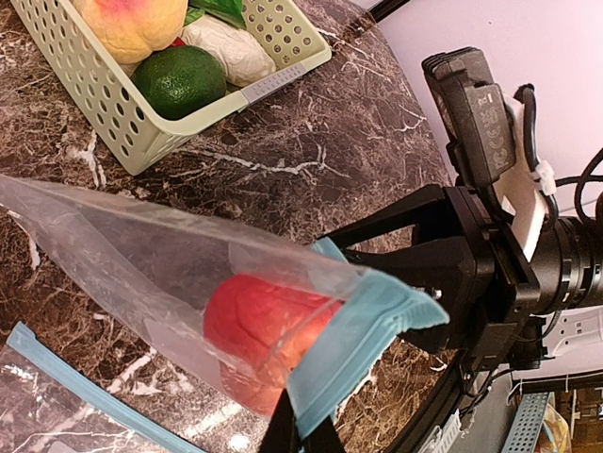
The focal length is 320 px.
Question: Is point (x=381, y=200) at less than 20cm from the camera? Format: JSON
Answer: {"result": false}

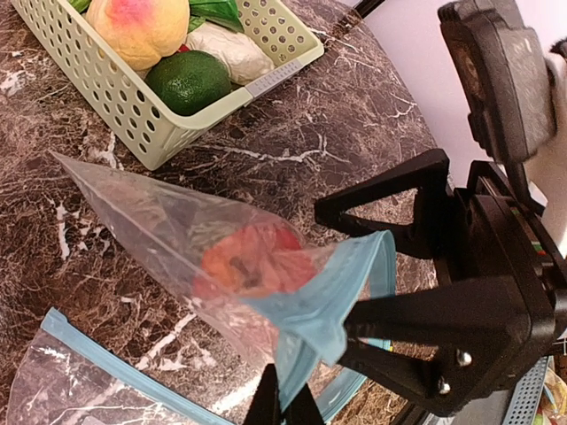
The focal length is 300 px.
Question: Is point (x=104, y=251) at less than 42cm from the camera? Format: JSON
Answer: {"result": true}

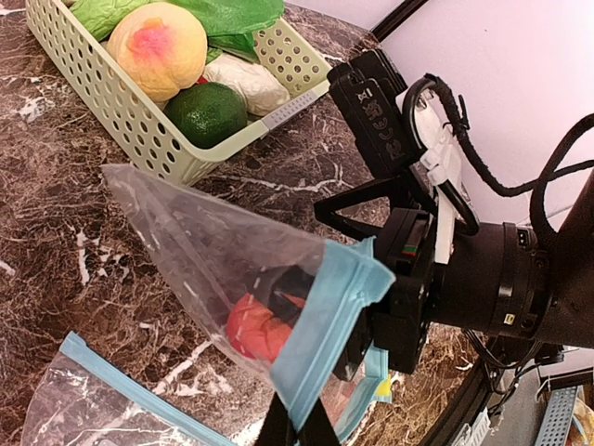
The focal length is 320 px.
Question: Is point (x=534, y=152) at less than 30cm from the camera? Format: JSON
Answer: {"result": false}

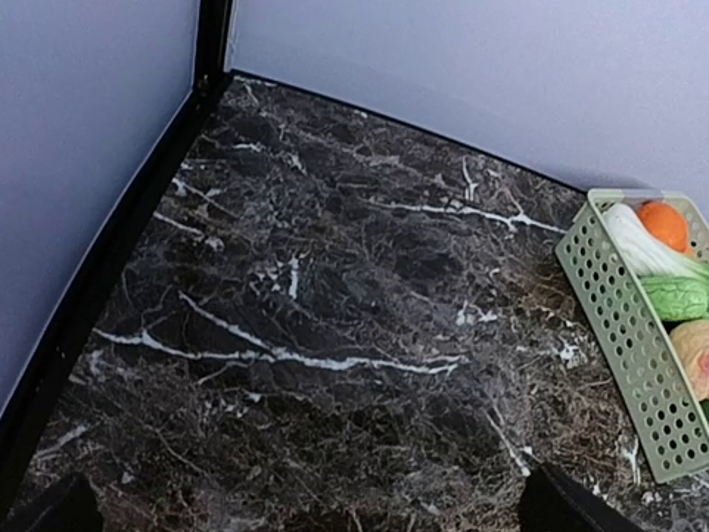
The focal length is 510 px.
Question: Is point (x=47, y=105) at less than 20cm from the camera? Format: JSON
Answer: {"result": false}

